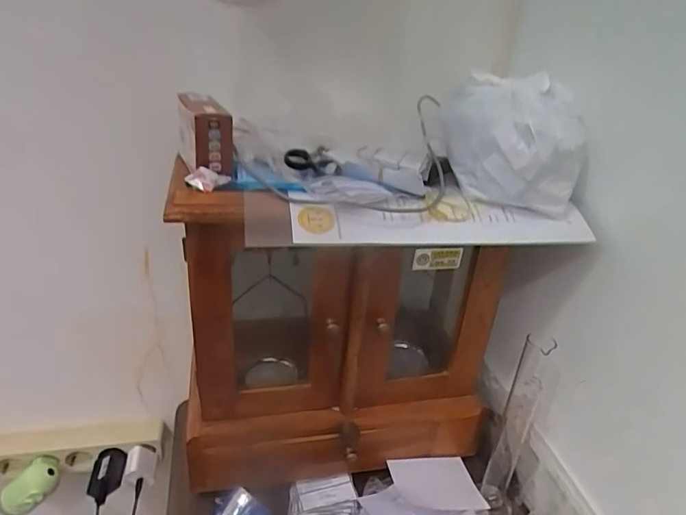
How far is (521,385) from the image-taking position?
1.860ft

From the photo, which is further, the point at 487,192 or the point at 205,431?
the point at 205,431

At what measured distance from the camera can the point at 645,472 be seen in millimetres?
488

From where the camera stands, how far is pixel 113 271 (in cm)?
63.5

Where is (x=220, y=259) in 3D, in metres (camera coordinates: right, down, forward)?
(-0.115, 0.002, 0.458)

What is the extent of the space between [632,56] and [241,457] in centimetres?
58.8

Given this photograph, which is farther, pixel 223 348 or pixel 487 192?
pixel 223 348

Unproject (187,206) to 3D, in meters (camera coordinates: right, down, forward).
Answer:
(-0.136, -0.045, 0.428)

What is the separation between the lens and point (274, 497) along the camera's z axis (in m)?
0.615

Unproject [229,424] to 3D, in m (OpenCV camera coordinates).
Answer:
(-0.133, 0.197, 0.571)

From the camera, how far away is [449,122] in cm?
48.2

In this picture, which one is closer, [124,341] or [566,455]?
[566,455]

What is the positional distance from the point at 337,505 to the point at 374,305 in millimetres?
277

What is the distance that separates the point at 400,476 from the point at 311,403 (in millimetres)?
161

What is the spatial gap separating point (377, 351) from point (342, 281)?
0.345ft

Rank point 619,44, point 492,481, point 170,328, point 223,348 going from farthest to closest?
1. point 170,328
2. point 492,481
3. point 223,348
4. point 619,44

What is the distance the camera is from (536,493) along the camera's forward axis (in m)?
0.603

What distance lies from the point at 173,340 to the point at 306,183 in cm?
37.1

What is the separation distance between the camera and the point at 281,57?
0.413 m

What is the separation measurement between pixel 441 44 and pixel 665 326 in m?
0.432

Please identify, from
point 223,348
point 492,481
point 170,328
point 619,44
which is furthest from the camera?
point 170,328

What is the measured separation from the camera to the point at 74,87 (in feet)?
1.336

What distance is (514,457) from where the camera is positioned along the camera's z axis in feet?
1.926
